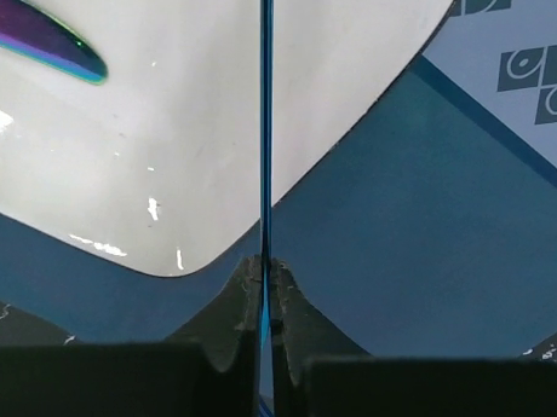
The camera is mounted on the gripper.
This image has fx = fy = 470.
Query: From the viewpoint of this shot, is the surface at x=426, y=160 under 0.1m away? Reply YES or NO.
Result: NO.
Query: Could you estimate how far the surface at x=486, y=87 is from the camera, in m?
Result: About 0.170m from the camera.
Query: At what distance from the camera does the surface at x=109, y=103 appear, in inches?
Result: About 5.9in.
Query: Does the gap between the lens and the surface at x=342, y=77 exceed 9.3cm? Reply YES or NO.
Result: YES.
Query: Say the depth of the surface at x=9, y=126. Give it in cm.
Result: 15.1cm, roughly.
